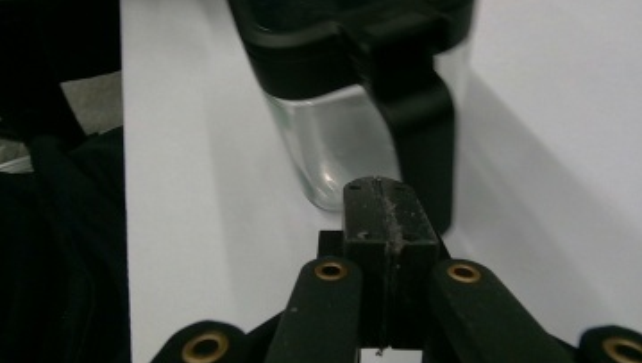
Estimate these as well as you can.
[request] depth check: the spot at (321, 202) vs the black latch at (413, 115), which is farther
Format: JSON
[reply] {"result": "spot at (321, 202)"}
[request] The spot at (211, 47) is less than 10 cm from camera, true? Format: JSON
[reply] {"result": false}
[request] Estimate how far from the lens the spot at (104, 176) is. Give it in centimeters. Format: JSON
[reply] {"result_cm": 33.8}
